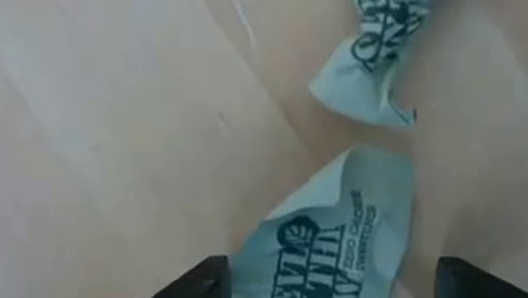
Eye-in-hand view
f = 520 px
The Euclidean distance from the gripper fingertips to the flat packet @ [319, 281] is 0.004 meters.
